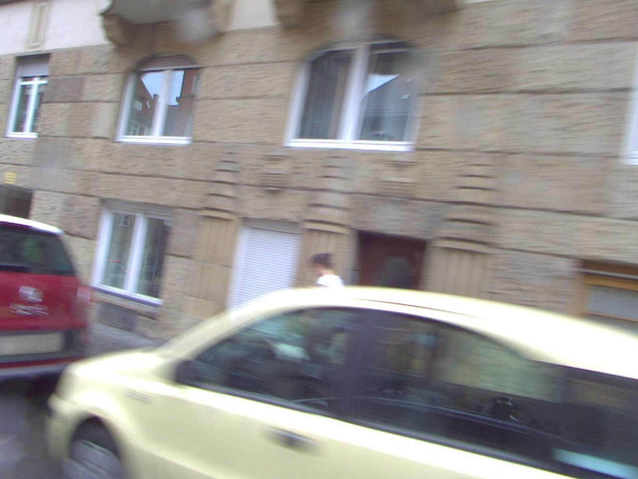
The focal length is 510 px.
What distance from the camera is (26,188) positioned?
417 inches

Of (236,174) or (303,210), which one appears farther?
(236,174)

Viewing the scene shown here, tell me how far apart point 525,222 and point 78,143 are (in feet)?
27.2

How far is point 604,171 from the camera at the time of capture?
224 inches

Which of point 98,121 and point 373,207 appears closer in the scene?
point 373,207

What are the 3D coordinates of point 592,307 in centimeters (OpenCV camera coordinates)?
(300, 73, 573)

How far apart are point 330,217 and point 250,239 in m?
1.56

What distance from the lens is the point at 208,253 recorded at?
7.79m

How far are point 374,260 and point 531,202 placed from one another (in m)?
2.16

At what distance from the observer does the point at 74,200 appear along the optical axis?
32.0 feet

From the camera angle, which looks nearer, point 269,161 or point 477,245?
point 477,245

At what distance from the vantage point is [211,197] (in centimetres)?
790

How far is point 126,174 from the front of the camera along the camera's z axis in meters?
9.16

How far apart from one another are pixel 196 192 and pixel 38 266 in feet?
13.9

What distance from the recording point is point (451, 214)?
625 centimetres

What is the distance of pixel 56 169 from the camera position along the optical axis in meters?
10.2

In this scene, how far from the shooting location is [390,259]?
284 inches

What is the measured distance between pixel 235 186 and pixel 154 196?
1.77 meters

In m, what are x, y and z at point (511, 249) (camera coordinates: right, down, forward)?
(2.21, 0.12, 5.99)

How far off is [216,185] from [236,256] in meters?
1.12

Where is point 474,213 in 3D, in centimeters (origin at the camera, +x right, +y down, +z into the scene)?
(180, -28, 605)

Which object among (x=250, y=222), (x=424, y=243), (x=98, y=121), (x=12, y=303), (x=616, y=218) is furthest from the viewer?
(x=98, y=121)

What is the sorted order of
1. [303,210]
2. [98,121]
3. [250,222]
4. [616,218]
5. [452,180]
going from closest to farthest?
[616,218]
[452,180]
[303,210]
[250,222]
[98,121]
